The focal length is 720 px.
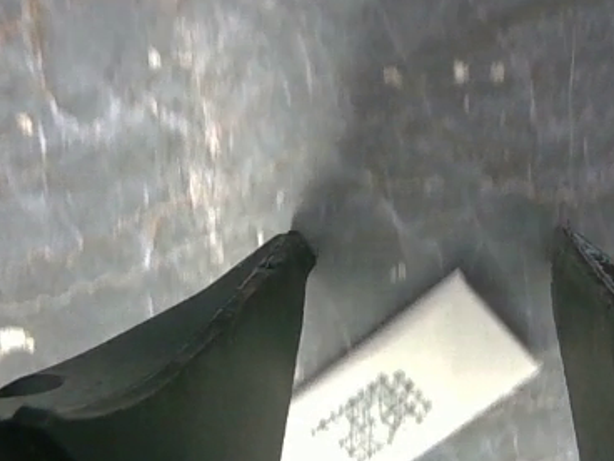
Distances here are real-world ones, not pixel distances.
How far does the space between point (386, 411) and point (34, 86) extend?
0.334 feet

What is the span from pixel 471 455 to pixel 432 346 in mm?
32

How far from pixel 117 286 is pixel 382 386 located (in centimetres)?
6.3

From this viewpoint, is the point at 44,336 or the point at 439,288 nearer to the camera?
the point at 439,288

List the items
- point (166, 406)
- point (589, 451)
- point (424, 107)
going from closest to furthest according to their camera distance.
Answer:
point (166, 406) → point (589, 451) → point (424, 107)

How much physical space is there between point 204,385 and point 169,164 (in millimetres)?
76

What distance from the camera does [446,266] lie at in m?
0.15

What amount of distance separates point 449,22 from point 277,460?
85 mm

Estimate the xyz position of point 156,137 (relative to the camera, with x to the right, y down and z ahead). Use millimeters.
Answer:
(-30, -19, 155)

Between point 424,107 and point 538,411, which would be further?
point 538,411

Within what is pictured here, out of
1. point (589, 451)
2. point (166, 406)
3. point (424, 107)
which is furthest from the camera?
point (424, 107)

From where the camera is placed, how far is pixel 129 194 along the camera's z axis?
0.527ft

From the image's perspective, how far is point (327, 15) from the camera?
0.454 feet

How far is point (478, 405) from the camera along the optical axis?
6.32 inches

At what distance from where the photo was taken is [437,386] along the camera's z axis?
0.528ft

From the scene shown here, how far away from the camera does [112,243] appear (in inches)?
6.53

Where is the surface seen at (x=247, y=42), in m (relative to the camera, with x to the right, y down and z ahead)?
(-0.011, -0.037, 0.143)

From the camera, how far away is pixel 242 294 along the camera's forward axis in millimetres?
111

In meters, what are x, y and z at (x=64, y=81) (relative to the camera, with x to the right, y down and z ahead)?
(-0.048, -0.031, 0.154)

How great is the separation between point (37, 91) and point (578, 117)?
0.11 m

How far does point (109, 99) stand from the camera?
153 millimetres

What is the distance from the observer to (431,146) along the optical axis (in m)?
0.14
